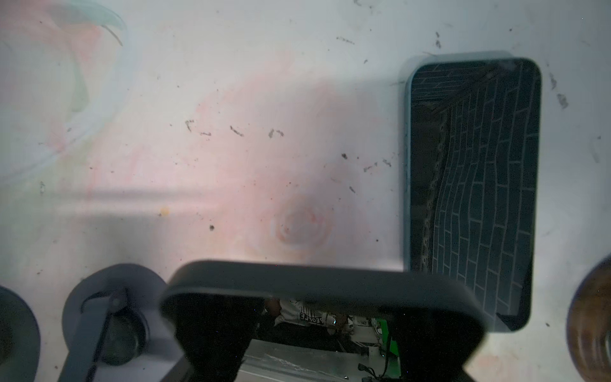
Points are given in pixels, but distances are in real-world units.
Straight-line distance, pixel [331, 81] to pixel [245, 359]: 15.4 cm.
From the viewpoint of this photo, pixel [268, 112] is 13.5 cm away.
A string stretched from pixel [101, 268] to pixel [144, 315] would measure 4.2 cm.
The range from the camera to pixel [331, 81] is 13.3 cm.
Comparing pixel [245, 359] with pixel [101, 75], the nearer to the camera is pixel [245, 359].
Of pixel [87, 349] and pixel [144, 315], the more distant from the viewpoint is pixel [144, 315].
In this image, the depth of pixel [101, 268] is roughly 14.5 cm.
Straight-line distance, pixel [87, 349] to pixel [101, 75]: 15.6 cm.
